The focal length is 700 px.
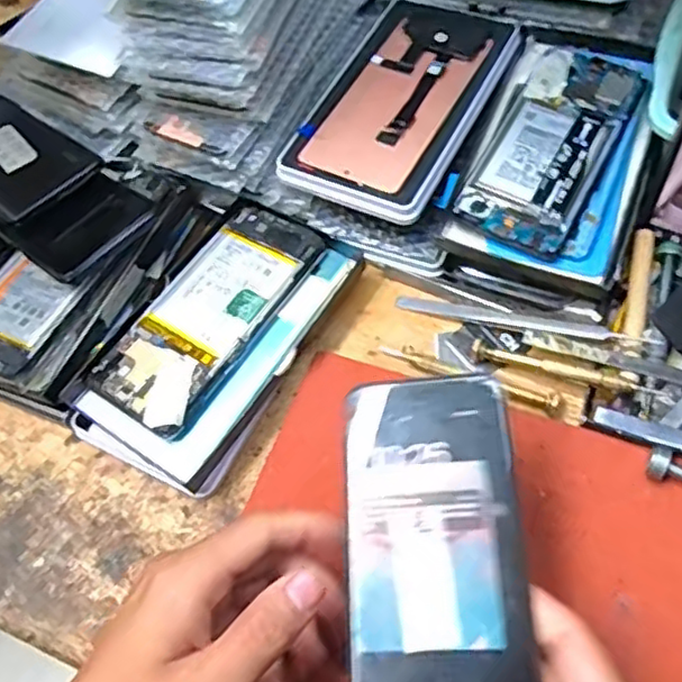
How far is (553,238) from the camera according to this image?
1.340 feet

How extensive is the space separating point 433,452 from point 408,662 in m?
0.087

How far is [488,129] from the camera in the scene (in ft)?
1.515

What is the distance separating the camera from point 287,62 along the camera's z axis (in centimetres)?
43.9

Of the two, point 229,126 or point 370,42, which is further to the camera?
point 370,42

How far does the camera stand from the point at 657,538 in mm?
368

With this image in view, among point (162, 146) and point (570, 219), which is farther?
point (162, 146)

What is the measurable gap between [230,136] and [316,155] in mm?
55

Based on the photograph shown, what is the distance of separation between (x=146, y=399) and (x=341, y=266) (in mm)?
147

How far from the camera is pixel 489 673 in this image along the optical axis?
292mm

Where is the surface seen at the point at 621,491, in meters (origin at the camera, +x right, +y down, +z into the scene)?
(0.150, 0.079, 0.379)

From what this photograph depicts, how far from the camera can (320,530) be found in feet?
1.096

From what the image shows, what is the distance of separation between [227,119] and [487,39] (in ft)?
0.617

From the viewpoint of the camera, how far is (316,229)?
0.471 m

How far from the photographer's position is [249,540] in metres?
0.316

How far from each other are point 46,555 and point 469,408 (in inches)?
9.90

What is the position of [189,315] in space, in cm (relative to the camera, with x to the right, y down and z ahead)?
(-9.4, -1.7, 43.6)

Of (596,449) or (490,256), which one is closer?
(596,449)

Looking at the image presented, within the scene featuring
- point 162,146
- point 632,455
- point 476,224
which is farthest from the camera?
point 162,146

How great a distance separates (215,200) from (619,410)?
0.974ft

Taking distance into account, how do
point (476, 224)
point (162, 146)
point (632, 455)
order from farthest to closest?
point (162, 146) → point (476, 224) → point (632, 455)

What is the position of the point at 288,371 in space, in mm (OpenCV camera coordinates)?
(-33, 18, 440)

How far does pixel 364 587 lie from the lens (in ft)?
1.024
